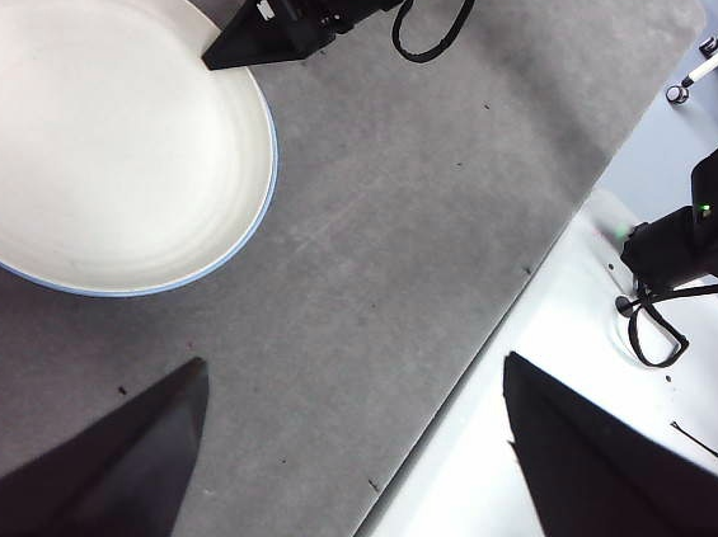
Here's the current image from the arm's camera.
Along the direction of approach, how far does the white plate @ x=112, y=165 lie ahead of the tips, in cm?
Depth-wise, along the approach, the white plate @ x=112, y=165 lies in front of the fingers by 21.9 cm.
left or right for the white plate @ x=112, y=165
In the photo, the white plate @ x=112, y=165 is found to the left of the gripper.
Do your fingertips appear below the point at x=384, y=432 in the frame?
No.
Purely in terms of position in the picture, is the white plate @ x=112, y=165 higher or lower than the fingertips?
In the picture, the white plate @ x=112, y=165 appears higher than the fingertips.
